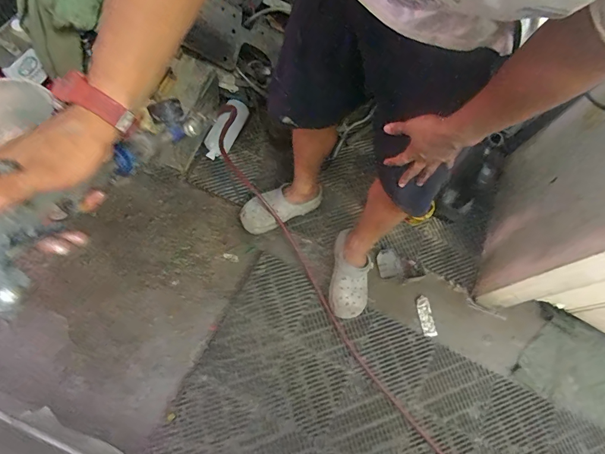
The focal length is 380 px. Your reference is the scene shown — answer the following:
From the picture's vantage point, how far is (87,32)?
1026mm

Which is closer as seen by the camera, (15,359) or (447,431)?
(15,359)

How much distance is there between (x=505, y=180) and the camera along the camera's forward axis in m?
1.23

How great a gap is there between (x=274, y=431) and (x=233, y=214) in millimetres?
635

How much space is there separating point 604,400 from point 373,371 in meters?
0.69

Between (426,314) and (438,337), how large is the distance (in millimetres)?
76

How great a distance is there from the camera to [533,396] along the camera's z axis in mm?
1112

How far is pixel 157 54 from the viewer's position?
371 millimetres

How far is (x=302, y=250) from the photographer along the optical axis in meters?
1.21

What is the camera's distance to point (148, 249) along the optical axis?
1127mm

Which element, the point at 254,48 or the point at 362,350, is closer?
the point at 362,350

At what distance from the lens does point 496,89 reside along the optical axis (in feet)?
1.57

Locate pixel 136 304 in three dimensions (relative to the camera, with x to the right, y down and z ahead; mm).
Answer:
(-468, 219, 1078)

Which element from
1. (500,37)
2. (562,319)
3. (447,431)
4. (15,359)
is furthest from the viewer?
(562,319)

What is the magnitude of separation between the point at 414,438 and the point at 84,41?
141.9 centimetres

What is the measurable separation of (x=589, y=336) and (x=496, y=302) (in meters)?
0.35

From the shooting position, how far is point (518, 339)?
3.830ft

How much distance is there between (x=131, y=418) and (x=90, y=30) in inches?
39.98

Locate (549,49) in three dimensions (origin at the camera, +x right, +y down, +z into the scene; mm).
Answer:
(262, -189, 404)

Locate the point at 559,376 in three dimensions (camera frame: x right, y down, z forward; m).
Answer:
(0.771, 0.448, 1.143)

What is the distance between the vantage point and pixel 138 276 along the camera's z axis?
3.608ft

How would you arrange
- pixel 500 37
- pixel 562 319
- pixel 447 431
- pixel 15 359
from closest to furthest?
1. pixel 500 37
2. pixel 15 359
3. pixel 447 431
4. pixel 562 319

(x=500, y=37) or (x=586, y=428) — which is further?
(x=586, y=428)
